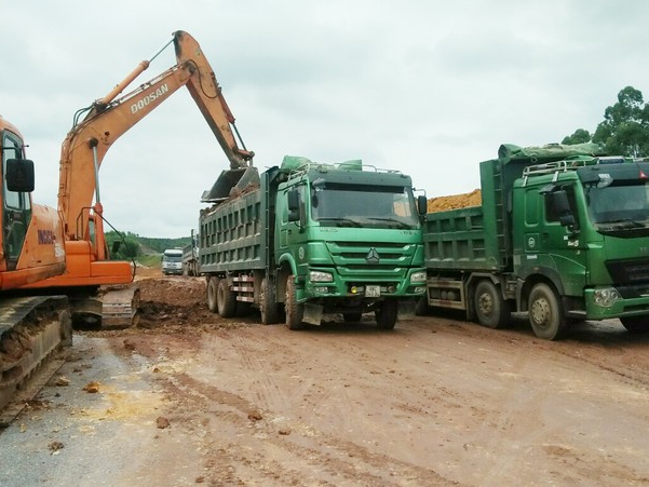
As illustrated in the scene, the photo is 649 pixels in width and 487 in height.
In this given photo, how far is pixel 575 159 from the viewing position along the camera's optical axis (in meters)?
10.9

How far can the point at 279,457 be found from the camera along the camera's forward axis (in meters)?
4.89

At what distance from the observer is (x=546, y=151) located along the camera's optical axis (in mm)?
11790

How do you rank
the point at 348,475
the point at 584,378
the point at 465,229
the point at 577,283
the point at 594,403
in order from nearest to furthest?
the point at 348,475
the point at 594,403
the point at 584,378
the point at 577,283
the point at 465,229

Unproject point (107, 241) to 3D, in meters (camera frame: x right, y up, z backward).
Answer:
(-4.45, 0.04, -13.67)

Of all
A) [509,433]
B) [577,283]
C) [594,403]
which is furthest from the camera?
[577,283]

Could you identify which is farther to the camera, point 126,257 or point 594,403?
point 126,257

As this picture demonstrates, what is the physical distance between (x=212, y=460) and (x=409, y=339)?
255 inches

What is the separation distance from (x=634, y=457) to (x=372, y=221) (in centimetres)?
682

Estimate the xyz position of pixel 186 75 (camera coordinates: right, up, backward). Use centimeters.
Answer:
(-332, 404, -1602)

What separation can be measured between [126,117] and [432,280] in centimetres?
752

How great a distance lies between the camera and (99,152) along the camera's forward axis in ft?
46.4

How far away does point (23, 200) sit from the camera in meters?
7.46

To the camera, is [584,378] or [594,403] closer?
[594,403]

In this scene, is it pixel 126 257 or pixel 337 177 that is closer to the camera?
pixel 337 177

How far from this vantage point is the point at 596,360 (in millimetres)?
8944

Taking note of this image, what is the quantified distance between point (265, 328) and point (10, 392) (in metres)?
6.30

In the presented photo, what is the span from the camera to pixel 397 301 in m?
11.8

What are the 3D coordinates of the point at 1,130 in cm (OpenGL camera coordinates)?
(-336, 118, -691)

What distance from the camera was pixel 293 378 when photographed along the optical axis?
25.2 ft

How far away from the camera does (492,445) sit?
5182 mm

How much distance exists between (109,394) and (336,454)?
10.1 ft

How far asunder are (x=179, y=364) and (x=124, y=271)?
175 inches
